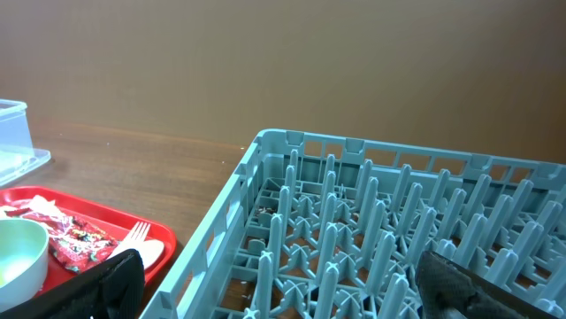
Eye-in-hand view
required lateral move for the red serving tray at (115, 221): left
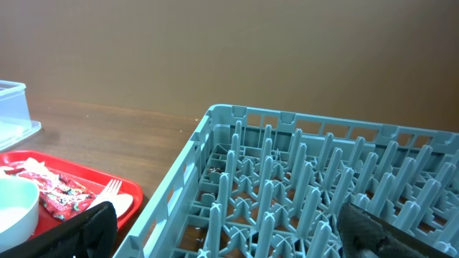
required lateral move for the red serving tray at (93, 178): left
